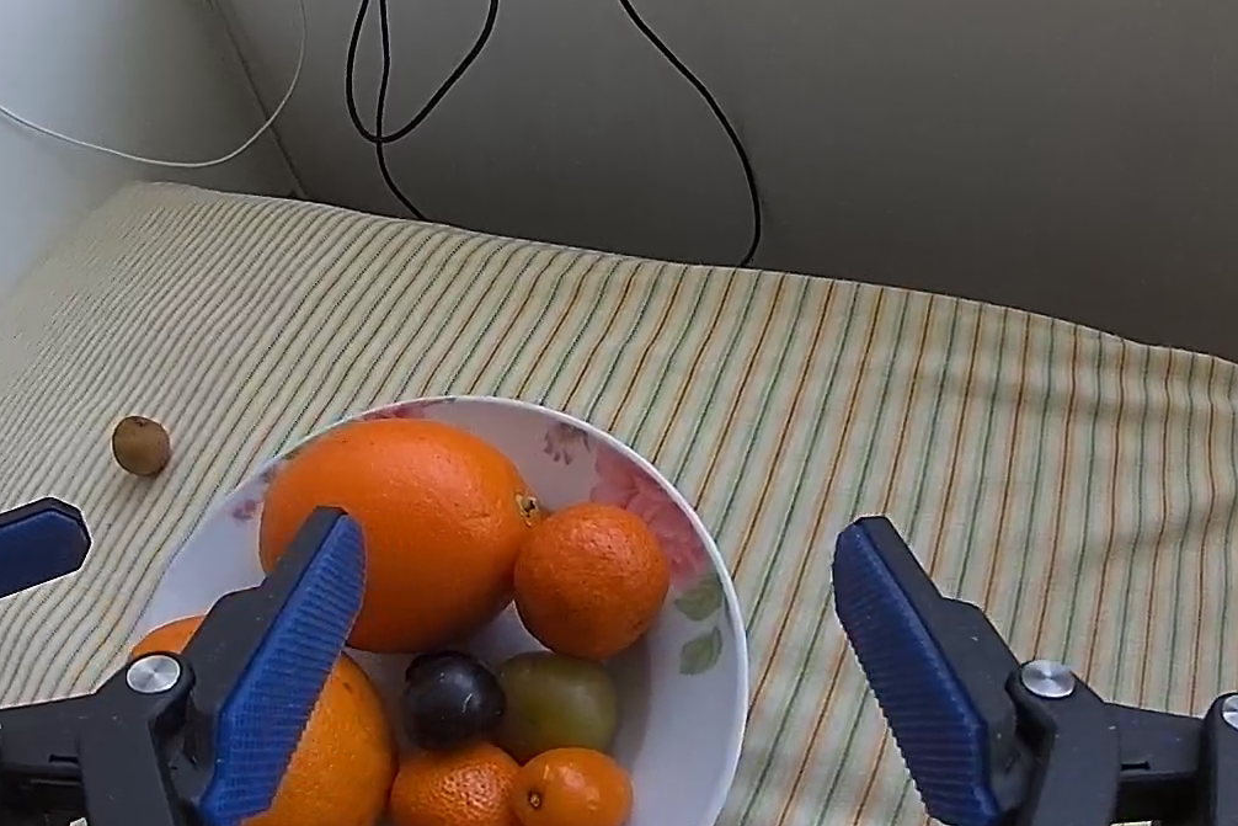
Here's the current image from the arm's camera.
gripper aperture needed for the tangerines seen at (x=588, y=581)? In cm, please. Approximately 3.7cm.
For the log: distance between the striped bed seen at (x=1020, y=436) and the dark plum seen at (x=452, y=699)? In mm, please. Approximately 191mm.
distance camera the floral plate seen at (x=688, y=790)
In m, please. Approximately 0.149m.
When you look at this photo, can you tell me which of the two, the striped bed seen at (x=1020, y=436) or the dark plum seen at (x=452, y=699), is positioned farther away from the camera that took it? The striped bed.
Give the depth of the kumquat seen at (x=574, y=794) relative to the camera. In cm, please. Approximately 14.1cm.
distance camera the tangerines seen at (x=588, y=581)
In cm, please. Approximately 16.8cm.
